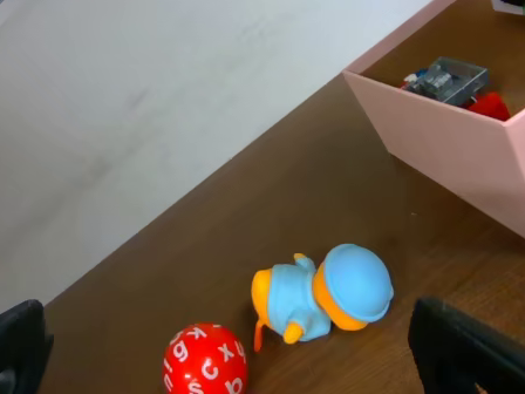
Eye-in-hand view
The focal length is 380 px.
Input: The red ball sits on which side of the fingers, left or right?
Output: Hmm, left.
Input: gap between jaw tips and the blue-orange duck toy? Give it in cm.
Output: roughly 19.5 centimetres
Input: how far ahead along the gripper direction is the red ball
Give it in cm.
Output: Approximately 10.7 centimetres.
